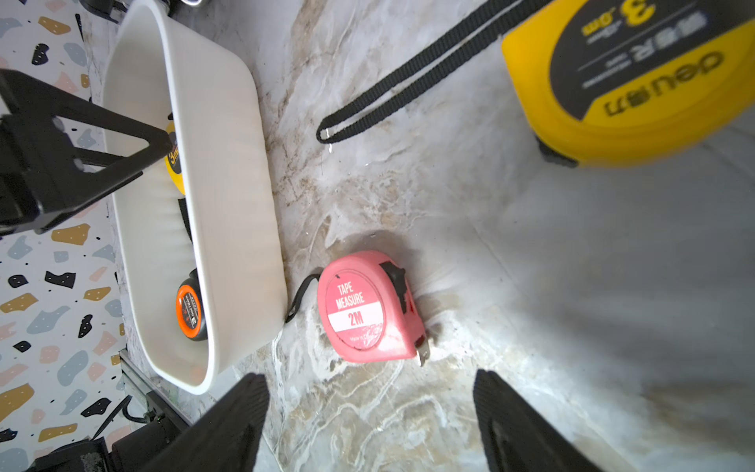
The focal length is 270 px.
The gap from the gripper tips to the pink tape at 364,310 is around 2.0 inches.
